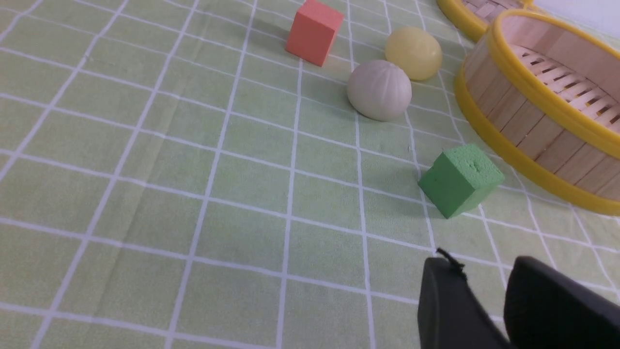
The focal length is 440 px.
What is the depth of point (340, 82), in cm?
36.9
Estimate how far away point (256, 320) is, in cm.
20.6
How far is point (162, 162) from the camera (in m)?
0.25
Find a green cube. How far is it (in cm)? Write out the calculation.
Pixel: (460, 180)
Endpoints: (433, 203), (486, 155)
Span in pixels = √((486 − 433)² + (203 − 155)²) = 72 px
True span ≈ 4.8 cm
Depth = focal length × true span ÷ span in pixels = 440 × 4.8 ÷ 72 = 29.3 cm
